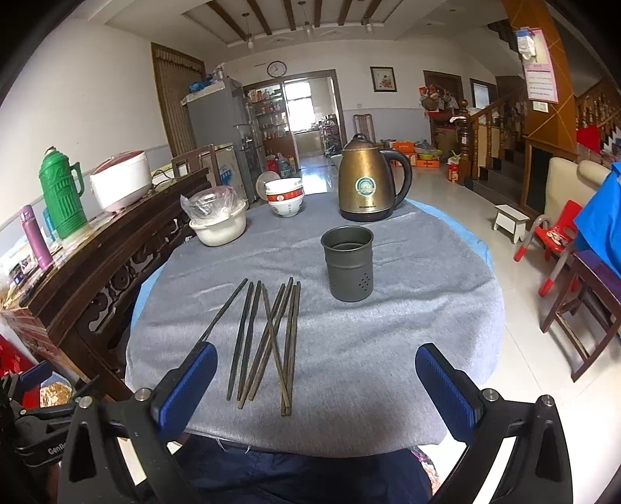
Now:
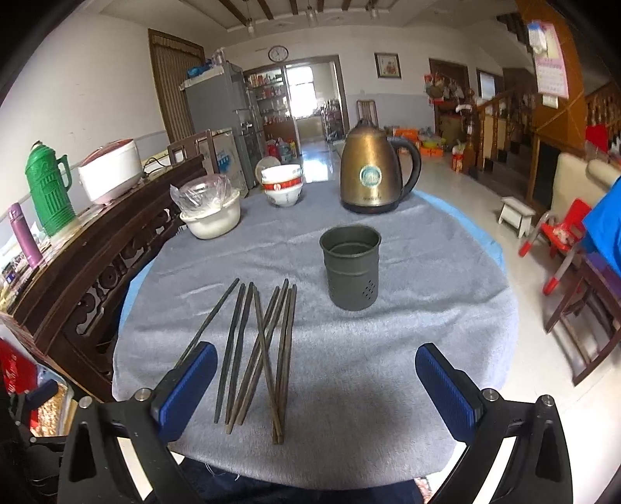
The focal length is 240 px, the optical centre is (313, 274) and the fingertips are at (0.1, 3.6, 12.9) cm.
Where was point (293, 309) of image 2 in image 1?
[298, 302]
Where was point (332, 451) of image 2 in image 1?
[335, 421]
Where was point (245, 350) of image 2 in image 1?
[255, 338]
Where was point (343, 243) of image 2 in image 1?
[341, 243]
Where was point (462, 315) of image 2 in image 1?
[450, 303]
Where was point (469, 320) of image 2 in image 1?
[456, 307]
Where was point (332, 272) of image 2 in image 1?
[331, 266]
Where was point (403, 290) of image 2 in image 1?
[396, 284]
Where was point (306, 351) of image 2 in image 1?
[309, 336]
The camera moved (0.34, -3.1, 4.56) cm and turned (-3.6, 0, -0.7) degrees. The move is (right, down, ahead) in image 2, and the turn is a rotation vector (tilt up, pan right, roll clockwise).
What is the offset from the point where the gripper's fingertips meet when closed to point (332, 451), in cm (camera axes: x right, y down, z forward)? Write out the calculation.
Match in image 1: (335, 421)
Lens distortion: too large to triangulate
Estimated depth ≈ 19.2 cm
Right of the camera ≈ 1.8 cm
Down from the camera ≈ 17.9 cm
From the fingertips = (right, down, depth) − fingertips = (1.8, 17.9, 19.2) − (0.1, 3.6, 12.9) = (1.7, 14.3, 6.3) cm
Would the fingertips close on that exact spot? no
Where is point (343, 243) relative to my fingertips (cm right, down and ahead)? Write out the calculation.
Match in image 1: (341, 243)
Lens distortion: small
Without the rotation = (341, 243) rotated by (3.6, 0, 0.7) degrees = (342, 228)
Shift in y = 228 − 243 = -15 px
Pixels from centre = 228 − 274 = -46 px
Depth = (focal length × move down − pixels from centre × move ahead) ÷ shift = (240 × (-3.1) − (-46) × 4.56) ÷ (-15) = (-744 − (-209.76)) ÷ (-15) = -534.24 ÷ (-15) = 35.6 cm
Right of the camera = (x − centre x) × depth ÷ focal length = (343 − 313) × 35.6 ÷ 240 = 4.5 cm
Down from the camera = (y − centre y) × depth ÷ focal length = (243 − 274) × 35.6 ÷ 240 = -4.6 cm
From the fingertips = (right, down, depth) − fingertips = (4.5, -4.6, 35.6) − (0.1, 3.6, 12.9) = (4.4, -8.2, 22.7) cm
Would the fingertips close on that exact spot? no
